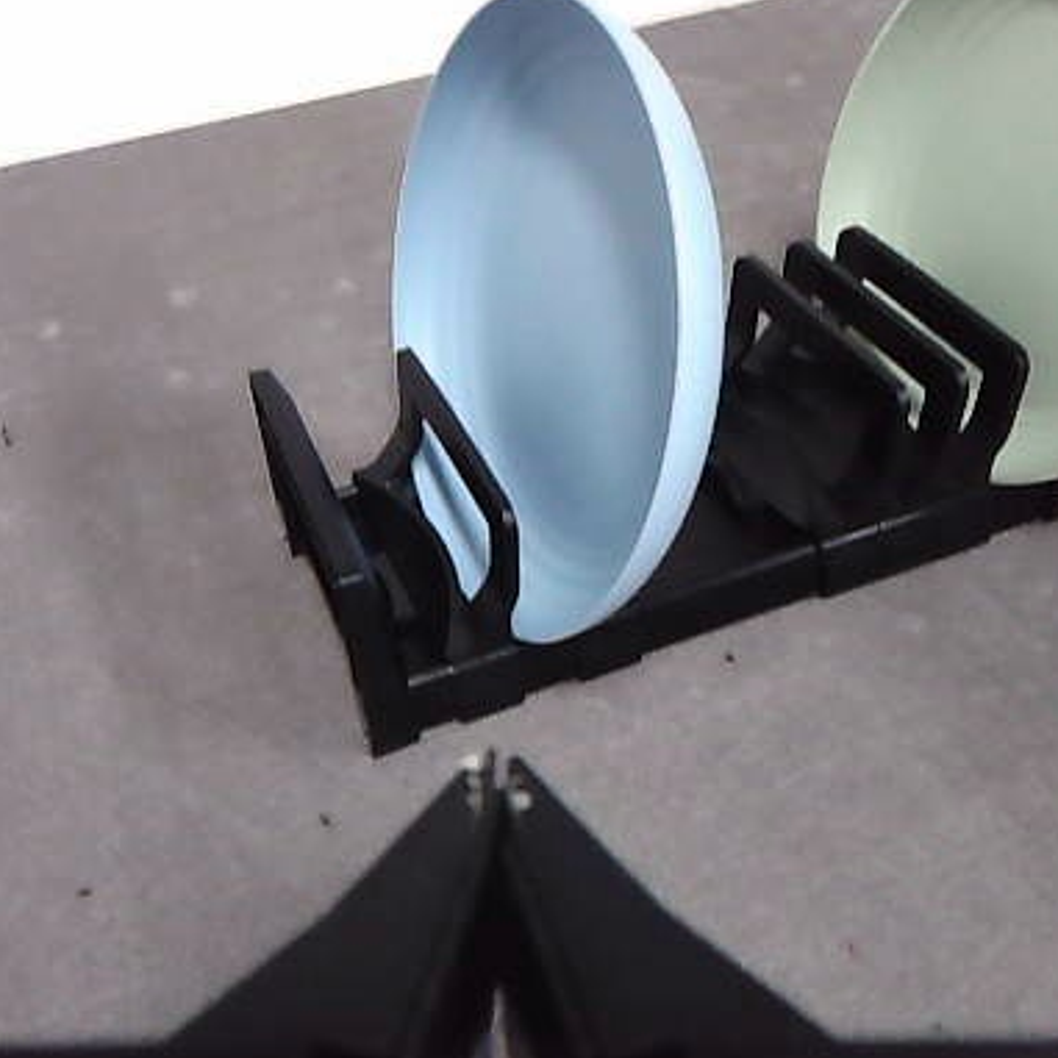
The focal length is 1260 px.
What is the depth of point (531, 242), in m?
0.42
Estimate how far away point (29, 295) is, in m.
0.62
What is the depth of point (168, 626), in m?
0.45
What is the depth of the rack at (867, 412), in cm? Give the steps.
Actual span ≈ 13.0 cm
Edge pixels: (791, 249), (870, 579)
Apparent span = √((870 − 791)² + (579 − 249)²) = 339 px
Distance from the camera = focal length × actual span ÷ apparent span = 1260 × 13.0 ÷ 339 = 48.3 cm
